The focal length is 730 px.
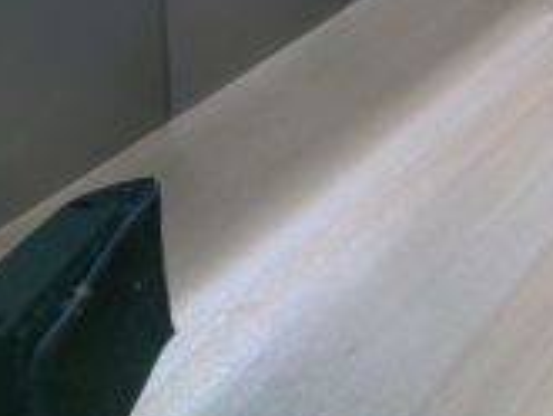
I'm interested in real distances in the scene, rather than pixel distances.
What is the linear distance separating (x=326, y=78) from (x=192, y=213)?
0.163 feet

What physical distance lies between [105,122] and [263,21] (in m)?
0.04

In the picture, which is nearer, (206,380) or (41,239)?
(41,239)

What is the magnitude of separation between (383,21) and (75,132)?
3.50 inches

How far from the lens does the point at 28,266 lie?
0.250ft

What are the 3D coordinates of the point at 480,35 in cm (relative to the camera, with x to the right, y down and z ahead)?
(5.6, -4.7, 19.2)

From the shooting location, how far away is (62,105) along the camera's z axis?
0.14 m

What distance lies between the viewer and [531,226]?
0.16 m

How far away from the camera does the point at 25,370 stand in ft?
0.21

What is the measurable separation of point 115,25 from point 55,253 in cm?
6.4

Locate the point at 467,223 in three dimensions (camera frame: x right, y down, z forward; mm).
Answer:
(43, 3, 160)

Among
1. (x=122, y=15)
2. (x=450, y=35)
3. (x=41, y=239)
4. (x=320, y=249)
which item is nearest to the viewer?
(x=41, y=239)

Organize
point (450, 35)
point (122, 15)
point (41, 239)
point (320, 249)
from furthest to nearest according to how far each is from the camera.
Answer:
point (450, 35) > point (320, 249) > point (122, 15) > point (41, 239)

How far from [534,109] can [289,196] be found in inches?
2.72

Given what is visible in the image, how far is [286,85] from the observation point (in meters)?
0.18

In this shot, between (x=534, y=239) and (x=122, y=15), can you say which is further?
(x=534, y=239)

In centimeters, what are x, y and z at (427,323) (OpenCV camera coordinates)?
(3.1, 2.4, 14.8)

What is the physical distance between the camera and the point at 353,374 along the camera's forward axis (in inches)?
5.57

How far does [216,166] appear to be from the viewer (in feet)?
0.54

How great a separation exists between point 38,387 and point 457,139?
12.8cm

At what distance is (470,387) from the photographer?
0.14 metres

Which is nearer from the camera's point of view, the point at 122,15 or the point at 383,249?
the point at 122,15

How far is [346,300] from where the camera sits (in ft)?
0.49
